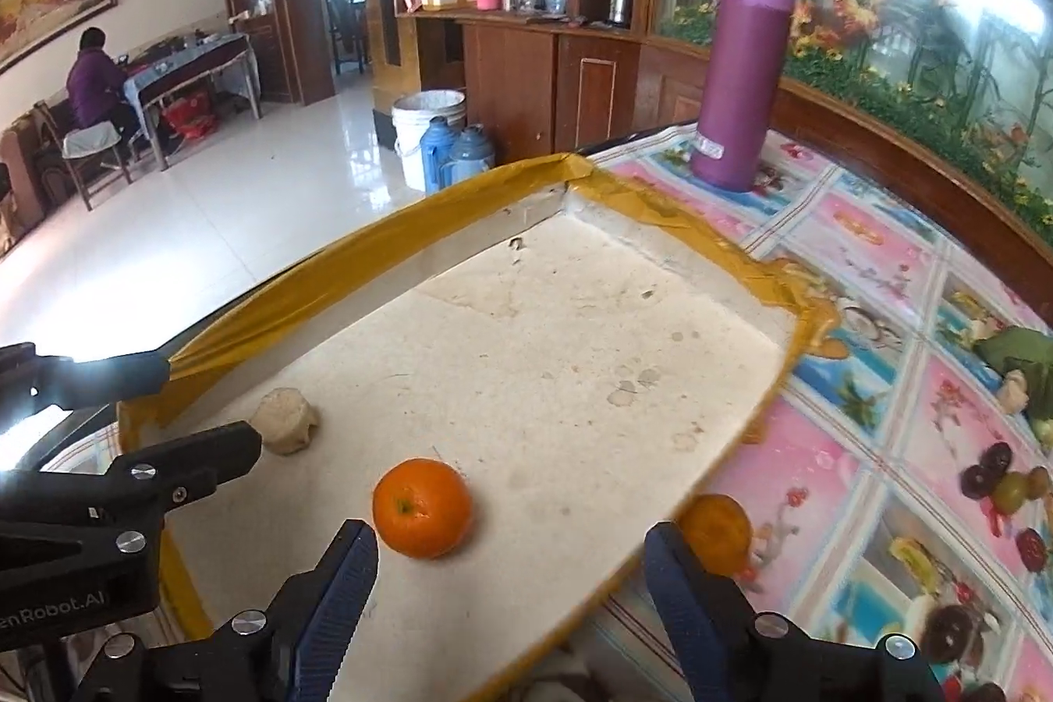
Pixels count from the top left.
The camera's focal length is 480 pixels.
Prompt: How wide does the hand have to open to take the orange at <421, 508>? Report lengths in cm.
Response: It measures about 3.7 centimeters.

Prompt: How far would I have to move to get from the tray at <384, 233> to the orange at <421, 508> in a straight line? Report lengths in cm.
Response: It comes to 14.6 centimeters.

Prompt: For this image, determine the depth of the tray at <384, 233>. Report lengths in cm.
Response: About 23.0 centimeters.

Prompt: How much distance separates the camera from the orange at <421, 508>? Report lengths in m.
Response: 0.158 meters.

